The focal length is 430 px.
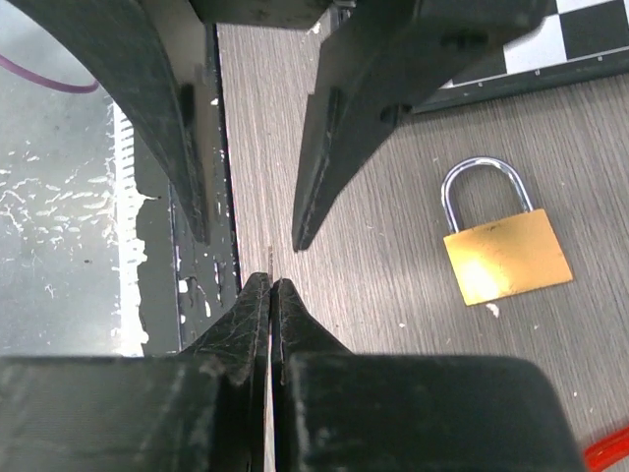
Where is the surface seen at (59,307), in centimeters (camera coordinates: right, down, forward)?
(-26.6, 7.5, 42.1)

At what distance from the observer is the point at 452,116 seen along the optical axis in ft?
1.092

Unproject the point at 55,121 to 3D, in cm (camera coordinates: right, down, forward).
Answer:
(-30.1, -13.3, 46.9)

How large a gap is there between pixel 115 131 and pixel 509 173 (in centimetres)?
37.7

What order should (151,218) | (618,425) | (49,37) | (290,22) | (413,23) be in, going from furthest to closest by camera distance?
(49,37), (151,218), (618,425), (290,22), (413,23)

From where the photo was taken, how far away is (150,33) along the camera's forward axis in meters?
0.074

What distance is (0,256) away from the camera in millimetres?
461

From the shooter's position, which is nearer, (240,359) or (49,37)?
(240,359)

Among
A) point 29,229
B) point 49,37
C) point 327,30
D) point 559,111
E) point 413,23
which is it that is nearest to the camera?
point 413,23

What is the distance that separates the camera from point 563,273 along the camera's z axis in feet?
0.920

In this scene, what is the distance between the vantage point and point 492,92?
1.008 feet

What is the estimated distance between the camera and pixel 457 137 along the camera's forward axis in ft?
1.080

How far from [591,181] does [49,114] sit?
537mm

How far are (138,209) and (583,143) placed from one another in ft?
1.231

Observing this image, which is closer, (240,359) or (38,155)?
(240,359)

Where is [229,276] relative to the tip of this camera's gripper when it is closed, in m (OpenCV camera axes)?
(-0.060, 0.019, 0.220)

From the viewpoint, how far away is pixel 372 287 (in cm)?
33.0

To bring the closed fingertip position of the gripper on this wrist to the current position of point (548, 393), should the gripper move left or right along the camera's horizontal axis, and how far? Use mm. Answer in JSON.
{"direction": "right", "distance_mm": 34}

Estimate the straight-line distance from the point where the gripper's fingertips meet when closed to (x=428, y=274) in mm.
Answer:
197

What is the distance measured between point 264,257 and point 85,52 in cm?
28.9

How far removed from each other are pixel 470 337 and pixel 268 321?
0.237m

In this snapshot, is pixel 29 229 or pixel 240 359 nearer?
pixel 240 359

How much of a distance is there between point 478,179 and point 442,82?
0.245m

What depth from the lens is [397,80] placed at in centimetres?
9.3

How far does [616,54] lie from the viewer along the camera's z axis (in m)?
0.286

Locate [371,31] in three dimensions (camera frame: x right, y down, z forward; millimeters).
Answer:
(12, -43, 92)

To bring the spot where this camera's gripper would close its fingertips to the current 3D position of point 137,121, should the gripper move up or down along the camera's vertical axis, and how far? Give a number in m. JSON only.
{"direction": "up", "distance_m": 0.046}
